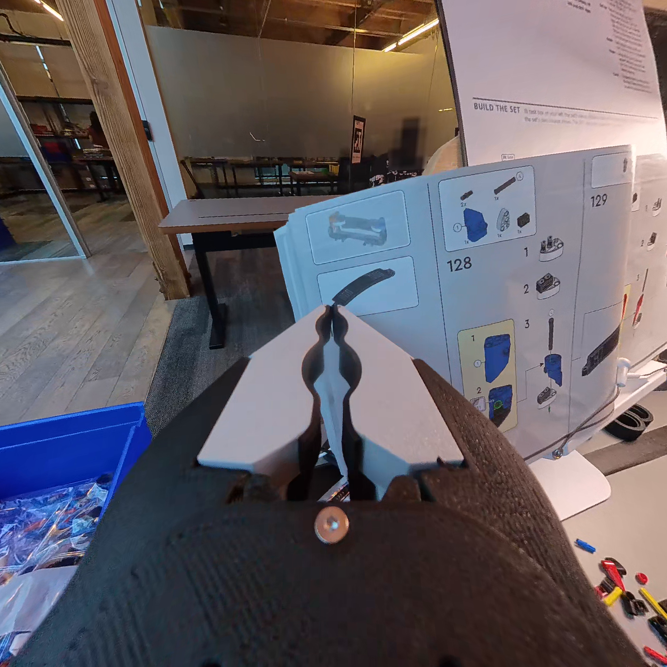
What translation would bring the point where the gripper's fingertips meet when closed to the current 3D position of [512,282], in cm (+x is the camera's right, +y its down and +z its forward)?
(10.3, -1.5, 0.8)

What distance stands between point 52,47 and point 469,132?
6.392m

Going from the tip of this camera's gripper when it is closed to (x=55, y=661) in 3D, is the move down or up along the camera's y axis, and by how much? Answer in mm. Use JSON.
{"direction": "down", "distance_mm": 59}

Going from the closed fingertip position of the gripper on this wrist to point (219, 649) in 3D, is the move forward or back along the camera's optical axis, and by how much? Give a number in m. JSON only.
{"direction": "back", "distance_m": 0.115}

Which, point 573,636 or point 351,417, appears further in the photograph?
point 351,417

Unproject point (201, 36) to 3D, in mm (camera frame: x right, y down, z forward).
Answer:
(-1185, -2671, 2515)

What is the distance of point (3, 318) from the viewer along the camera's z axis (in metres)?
1.945

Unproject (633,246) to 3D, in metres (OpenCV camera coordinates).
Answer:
(0.241, -0.070, 0.225)

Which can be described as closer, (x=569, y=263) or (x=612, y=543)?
(x=569, y=263)

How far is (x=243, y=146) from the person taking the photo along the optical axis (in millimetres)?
3024

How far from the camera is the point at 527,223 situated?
15.5 cm

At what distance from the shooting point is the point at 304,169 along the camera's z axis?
3.317 m

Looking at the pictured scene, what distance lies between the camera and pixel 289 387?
0.084 metres

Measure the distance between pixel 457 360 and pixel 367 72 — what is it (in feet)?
12.890

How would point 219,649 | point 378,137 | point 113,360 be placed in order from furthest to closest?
point 378,137
point 113,360
point 219,649

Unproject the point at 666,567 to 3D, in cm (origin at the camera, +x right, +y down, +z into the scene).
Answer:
(33.4, 23.5, 28.1)

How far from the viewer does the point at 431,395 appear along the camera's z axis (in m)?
0.082

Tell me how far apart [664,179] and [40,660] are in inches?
16.02

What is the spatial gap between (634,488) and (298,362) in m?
0.494

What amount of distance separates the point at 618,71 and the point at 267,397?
1.249 ft

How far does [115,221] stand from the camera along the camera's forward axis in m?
4.245

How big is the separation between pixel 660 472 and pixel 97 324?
100.57 inches

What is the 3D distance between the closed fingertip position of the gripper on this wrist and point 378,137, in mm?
3800

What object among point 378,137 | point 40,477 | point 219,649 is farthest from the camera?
point 378,137

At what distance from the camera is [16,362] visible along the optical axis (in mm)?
1558

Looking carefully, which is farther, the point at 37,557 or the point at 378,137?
the point at 378,137

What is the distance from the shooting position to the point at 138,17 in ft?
7.375
